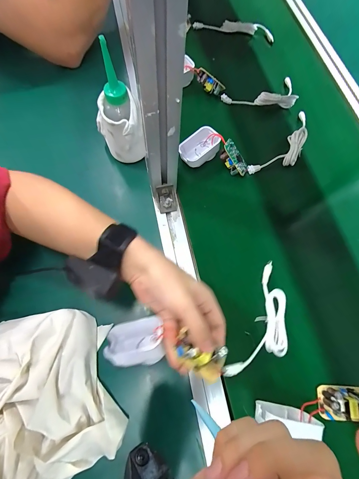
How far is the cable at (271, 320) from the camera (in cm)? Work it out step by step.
Opposite edges: (272, 262), (226, 377)
True size ≈ 16.5 cm
Apparent size = √((272 − 226)² + (377 − 262)²) = 124 px
Focal length ≈ 230 px
Distance from the camera = focal length × true size / apparent size = 230 × 16.5 / 124 = 30.6 cm
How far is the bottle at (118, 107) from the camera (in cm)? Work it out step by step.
Opposite edges: (99, 35), (130, 163)
True size ≈ 19.2 cm
Apparent size = √((130 − 99)² + (163 − 35)²) = 132 px
Distance from the camera = focal length × true size / apparent size = 230 × 19.2 / 132 = 33.5 cm
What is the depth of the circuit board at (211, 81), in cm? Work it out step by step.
Opposite edges: (194, 69), (221, 93)
True size ≈ 7.1 cm
Apparent size = √((221 − 194)² + (93 − 69)²) = 36 px
Distance from the camera = focal length × true size / apparent size = 230 × 7.1 / 36 = 45.4 cm
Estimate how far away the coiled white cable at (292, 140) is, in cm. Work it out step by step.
Opposite edges: (305, 114), (248, 174)
True size ≈ 15.3 cm
Apparent size = √((305 − 248)² + (174 − 114)²) = 83 px
Distance from the camera = focal length × true size / apparent size = 230 × 15.3 / 83 = 42.4 cm
